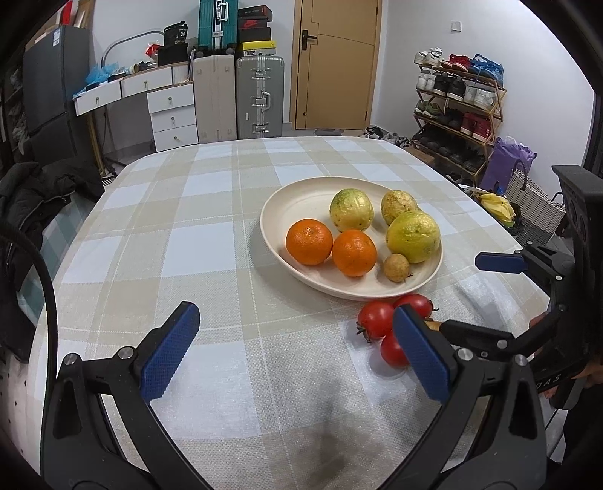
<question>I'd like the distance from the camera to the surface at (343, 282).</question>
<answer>234mm</answer>
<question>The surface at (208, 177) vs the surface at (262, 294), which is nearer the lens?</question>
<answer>the surface at (262, 294)</answer>
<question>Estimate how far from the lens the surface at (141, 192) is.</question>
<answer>353mm</answer>
